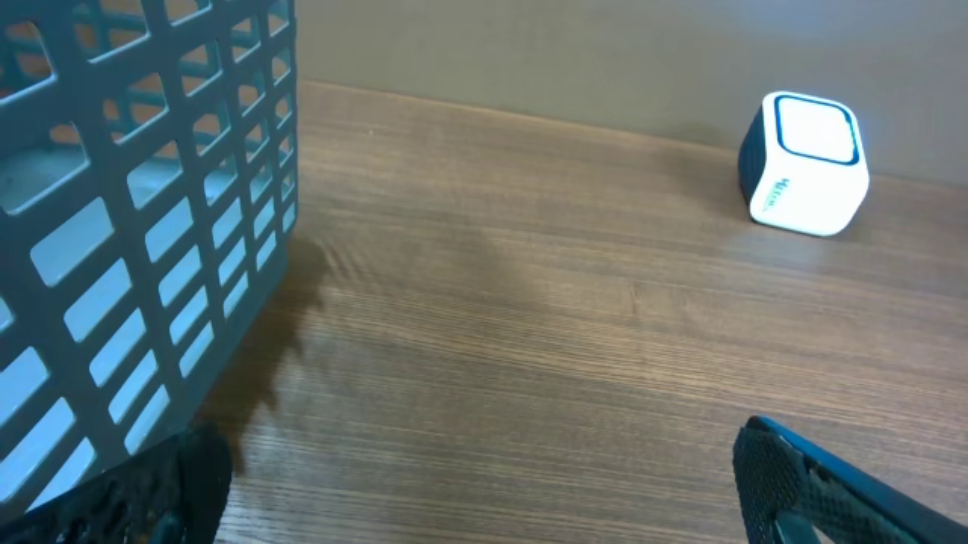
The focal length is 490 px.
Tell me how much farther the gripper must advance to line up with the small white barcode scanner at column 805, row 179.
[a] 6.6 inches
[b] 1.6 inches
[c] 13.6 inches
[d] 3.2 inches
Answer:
c
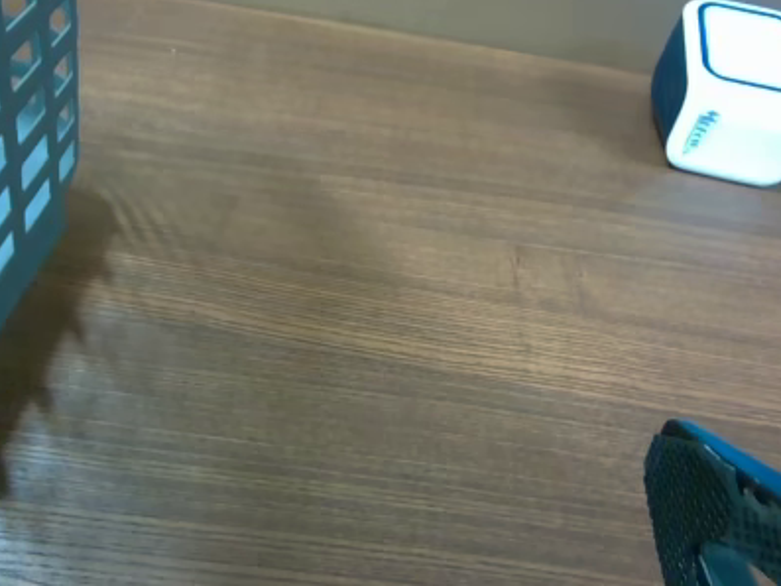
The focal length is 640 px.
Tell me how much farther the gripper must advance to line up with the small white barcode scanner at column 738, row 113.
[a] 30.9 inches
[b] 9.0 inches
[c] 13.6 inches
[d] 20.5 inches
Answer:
c
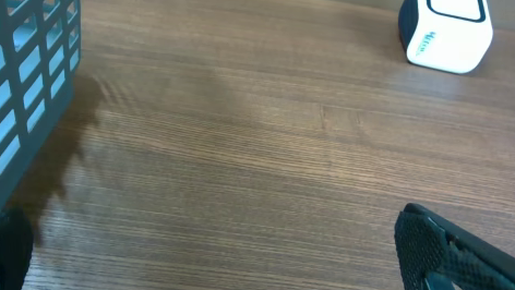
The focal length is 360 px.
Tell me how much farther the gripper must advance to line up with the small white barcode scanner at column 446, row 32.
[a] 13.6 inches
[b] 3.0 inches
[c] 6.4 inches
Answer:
a
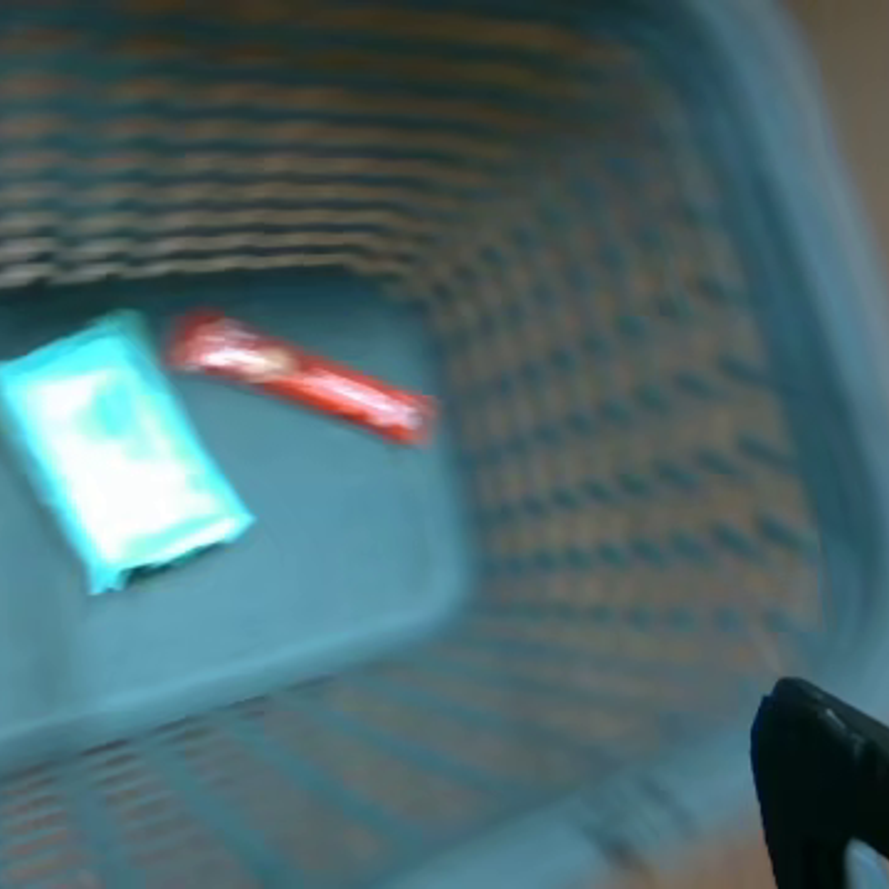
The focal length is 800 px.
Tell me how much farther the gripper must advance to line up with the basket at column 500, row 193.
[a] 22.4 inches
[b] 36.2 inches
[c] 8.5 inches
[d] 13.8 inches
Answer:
d
